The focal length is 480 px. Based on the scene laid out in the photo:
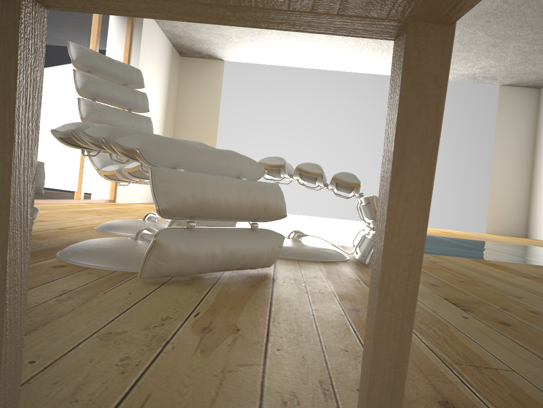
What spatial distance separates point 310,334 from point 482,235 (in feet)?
22.1

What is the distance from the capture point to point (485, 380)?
0.76 m

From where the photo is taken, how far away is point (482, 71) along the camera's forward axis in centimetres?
722

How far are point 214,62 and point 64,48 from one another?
3930 millimetres

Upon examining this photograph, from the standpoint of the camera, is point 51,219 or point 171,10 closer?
point 171,10

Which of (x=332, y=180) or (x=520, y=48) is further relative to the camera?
(x=520, y=48)

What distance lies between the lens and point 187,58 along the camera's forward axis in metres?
8.01

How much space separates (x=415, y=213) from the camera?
1.19 ft

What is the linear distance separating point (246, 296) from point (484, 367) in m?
0.57

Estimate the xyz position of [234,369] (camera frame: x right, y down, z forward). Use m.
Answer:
(-0.05, 0.24, 0.70)

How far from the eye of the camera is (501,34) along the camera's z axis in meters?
5.70

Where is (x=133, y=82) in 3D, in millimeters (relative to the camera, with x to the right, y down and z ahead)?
(-836, -736, 2903)

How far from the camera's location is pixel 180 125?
316 inches

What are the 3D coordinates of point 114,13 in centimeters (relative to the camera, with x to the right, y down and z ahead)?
(-13, -15, 39)

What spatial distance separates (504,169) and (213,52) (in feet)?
16.7

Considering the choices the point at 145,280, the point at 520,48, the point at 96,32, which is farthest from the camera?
the point at 520,48

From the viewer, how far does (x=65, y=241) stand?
1.90 m

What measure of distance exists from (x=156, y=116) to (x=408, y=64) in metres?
6.94

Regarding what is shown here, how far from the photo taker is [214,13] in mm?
366

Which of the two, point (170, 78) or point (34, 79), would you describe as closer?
point (34, 79)

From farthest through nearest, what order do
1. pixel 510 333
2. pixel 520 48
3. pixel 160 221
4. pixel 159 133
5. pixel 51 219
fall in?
pixel 159 133 > pixel 520 48 > pixel 51 219 > pixel 160 221 > pixel 510 333

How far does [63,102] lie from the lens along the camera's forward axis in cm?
440

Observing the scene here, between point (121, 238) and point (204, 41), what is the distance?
6.03 metres
